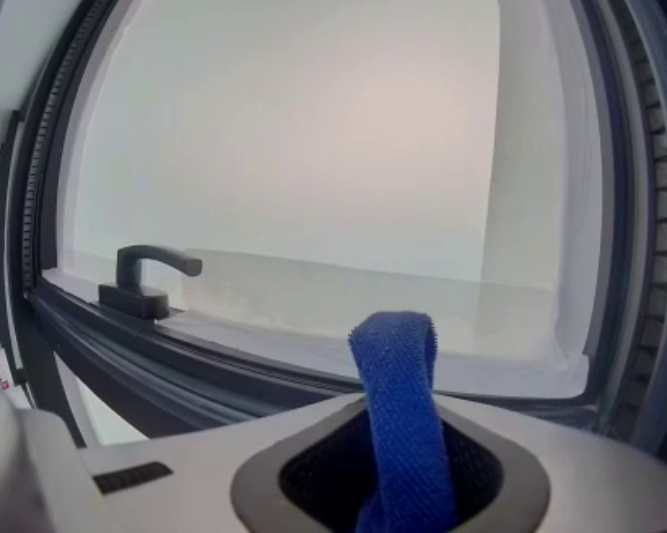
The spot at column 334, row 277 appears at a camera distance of 6.9 in.
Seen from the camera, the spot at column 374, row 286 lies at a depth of 6.5 in.
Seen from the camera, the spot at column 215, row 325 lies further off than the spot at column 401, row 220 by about 1.7 in.
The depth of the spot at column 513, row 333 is 5.0 in.
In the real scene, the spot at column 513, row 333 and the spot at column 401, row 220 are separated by 4.2 in, point to point.
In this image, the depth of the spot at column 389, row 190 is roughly 6.2 in.
